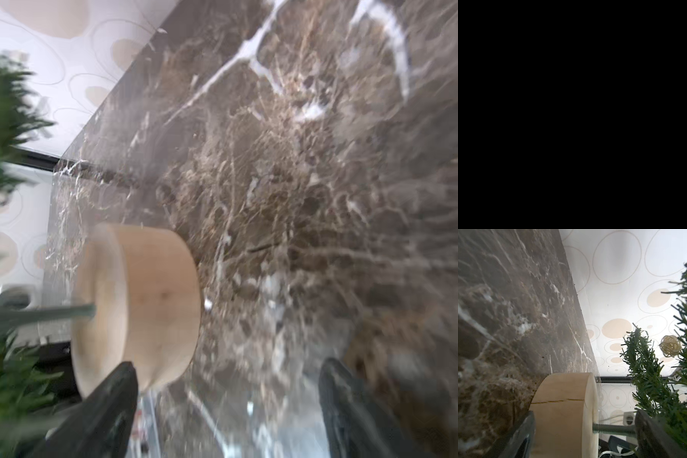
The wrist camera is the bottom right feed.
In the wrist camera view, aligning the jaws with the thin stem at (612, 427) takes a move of 31 mm to the right and 49 mm down.
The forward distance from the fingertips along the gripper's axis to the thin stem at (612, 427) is 22 mm.
